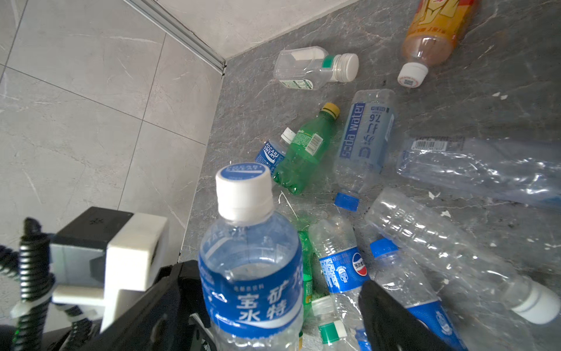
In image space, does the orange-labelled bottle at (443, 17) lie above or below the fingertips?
Above.
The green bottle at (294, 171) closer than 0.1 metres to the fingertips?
No.
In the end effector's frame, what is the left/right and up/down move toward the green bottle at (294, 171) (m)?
0.047 metres to the right / 0.053 metres down.
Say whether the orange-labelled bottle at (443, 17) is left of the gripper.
No.
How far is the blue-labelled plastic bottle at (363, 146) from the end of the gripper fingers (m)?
Approximately 0.231 metres.
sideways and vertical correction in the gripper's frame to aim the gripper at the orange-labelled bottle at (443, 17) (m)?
0.211 metres to the right / 0.139 metres up.
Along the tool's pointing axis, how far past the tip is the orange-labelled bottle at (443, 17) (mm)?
Approximately 224 millimetres.
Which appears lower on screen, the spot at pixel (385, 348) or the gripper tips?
The spot at pixel (385, 348).
